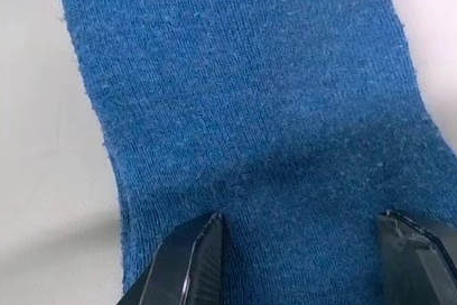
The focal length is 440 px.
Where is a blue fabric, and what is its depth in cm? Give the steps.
Position in the image: (239, 37)
Edge pixels: (123, 255), (414, 79)
Size in pixels = √((414 - 123)² + (255 - 79)²) = 340 px
True size ≈ 7.9 cm
Distance = focal length × true size / size in pixels = 440 × 7.9 / 340 = 10.2 cm
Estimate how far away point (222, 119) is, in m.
0.100
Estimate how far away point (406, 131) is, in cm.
10.2
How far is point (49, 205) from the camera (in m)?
0.105
